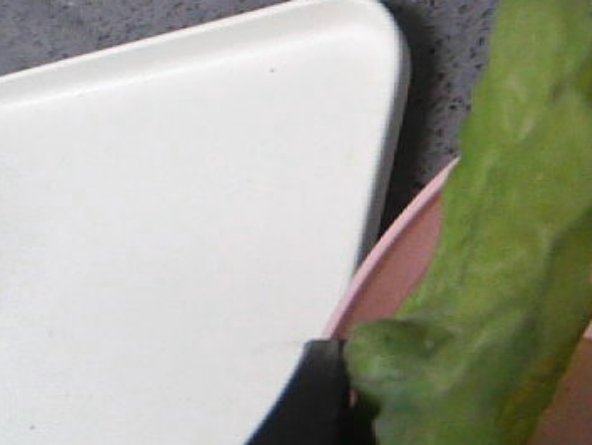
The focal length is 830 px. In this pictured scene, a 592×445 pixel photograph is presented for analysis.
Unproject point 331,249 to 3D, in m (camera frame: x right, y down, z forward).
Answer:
(0.009, 0.007, 0.216)

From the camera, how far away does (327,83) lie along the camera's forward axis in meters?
0.24

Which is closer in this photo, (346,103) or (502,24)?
(502,24)

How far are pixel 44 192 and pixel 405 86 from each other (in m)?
0.17

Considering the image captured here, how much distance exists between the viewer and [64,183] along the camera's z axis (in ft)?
1.06

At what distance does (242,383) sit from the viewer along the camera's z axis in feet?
0.72

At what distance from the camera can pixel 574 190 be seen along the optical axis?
8.7 centimetres

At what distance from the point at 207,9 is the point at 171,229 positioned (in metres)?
0.09

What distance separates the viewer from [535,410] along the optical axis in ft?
0.39

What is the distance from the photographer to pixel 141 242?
27.5 cm

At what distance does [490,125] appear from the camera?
0.10 meters

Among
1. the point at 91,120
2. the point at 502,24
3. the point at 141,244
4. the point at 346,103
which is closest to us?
the point at 502,24

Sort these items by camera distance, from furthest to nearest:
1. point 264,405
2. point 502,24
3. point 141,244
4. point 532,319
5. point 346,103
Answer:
point 141,244 > point 346,103 > point 264,405 > point 502,24 > point 532,319

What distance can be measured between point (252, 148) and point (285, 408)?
166 mm

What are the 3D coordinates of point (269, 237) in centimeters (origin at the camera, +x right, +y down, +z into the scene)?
(-0.7, 0.4, 23.4)

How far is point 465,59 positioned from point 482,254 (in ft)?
0.44

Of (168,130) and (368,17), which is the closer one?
(368,17)

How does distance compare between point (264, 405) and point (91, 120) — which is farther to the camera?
point (91, 120)

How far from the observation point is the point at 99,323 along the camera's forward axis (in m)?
0.27

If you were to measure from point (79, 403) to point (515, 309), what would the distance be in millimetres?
201

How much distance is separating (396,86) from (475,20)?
1.17 inches

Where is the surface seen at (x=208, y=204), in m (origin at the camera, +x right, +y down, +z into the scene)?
(-0.027, -0.006, 0.259)

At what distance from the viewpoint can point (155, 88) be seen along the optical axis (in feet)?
1.01
